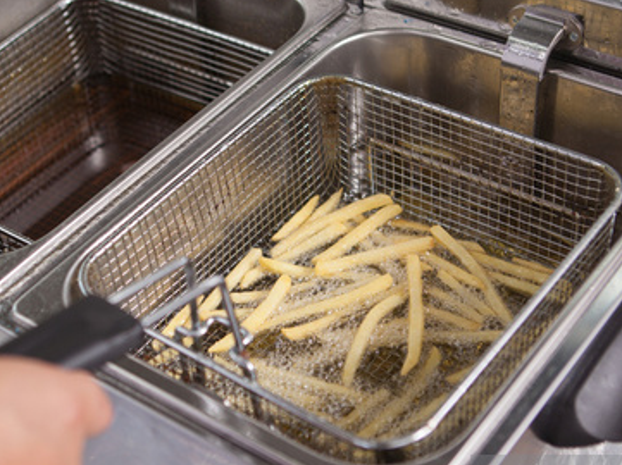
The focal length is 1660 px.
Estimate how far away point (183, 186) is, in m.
0.742
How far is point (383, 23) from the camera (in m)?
0.803
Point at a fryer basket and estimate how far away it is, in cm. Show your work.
Position in the image: (367, 164)
Edges: (83, 257), (615, 210)
Size in pixels = √((615 − 83)² + (257 − 210)²) = 534 px
True size ≈ 25.0 cm
Distance = focal length × true size / size in pixels = 1660 × 25.0 / 534 = 77.7 cm
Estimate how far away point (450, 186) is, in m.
0.797
